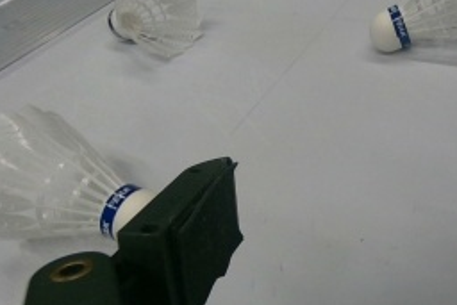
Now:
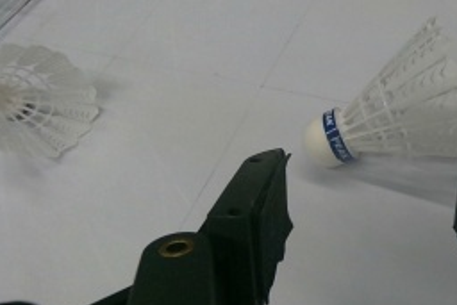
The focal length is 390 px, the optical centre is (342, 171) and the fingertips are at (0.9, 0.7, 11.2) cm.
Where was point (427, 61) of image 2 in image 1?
out of view
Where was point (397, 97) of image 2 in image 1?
out of view
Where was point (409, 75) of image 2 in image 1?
out of view
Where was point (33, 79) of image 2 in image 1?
[155, 9]
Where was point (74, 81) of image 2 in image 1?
[187, 10]
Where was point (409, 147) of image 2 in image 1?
[456, 31]
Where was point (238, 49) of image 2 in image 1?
[312, 1]
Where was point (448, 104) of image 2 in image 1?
out of view
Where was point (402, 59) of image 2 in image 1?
out of view
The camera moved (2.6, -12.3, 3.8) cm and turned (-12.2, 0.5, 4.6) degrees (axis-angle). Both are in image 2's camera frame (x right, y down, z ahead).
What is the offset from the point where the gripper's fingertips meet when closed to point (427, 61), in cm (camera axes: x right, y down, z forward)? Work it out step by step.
In image 1: out of view, so can't triangulate
Estimated depth ≈ 14.6 cm
Right of the camera = (x − centre x) × depth ÷ focal length = (427 − 342) × 14.6 ÷ 390 = 3.2 cm
Down from the camera = (y − centre y) × depth ÷ focal length = (61 − 171) × 14.6 ÷ 390 = -4.1 cm
From the fingertips = (right, down, depth) − fingertips = (3.2, -4.1, 14.6) − (0.9, 0.7, 11.2) = (2.3, -4.8, 3.4) cm
Between the fingers? no
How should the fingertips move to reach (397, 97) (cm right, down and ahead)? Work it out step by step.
In image 1: out of view, so can't triangulate
Estimated depth ≈ 15.5 cm
Right of the camera = (x − centre x) × depth ÷ focal length = (397 − 342) × 15.5 ÷ 390 = 2.2 cm
Down from the camera = (y − centre y) × depth ÷ focal length = (97 − 171) × 15.5 ÷ 390 = -2.9 cm
From the fingertips = (right, down, depth) − fingertips = (2.2, -2.9, 15.5) − (0.9, 0.7, 11.2) = (1.3, -3.6, 4.3) cm
Between the fingers? no
